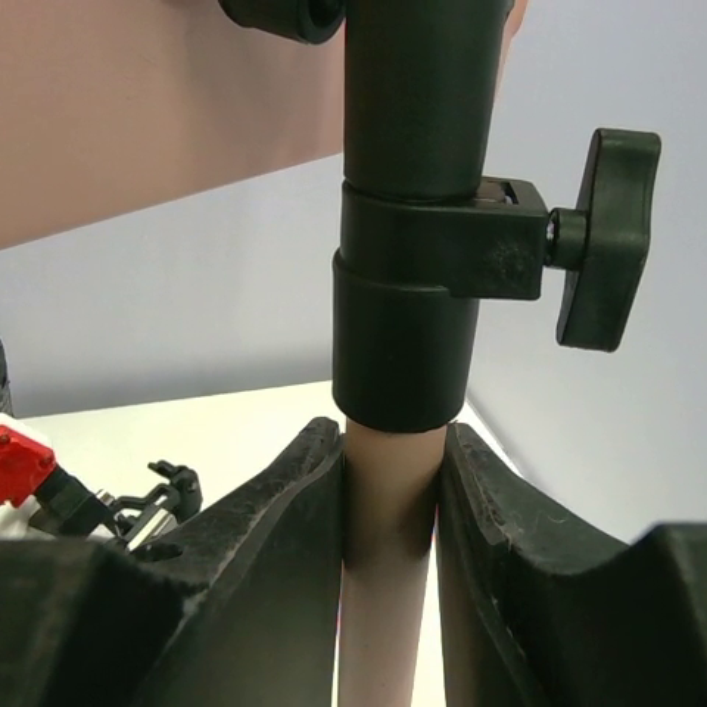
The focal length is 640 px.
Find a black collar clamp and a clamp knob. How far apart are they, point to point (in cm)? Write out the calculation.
Black collar clamp: at (408, 280), depth ≈ 9.2 cm
Clamp knob: at (600, 236), depth ≈ 9.3 cm
Gap across the image ≈ 2.9 cm
Depth gap = 9.3 - 9.2 = 0.1 cm
Straight-line distance = sqrt(gap across the image^2 + depth gap^2) = sqrt(2.9^2 + 0.1^2) = 2.9 cm
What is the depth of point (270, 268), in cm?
83.2
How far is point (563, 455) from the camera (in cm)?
74.1
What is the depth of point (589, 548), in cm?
7.4
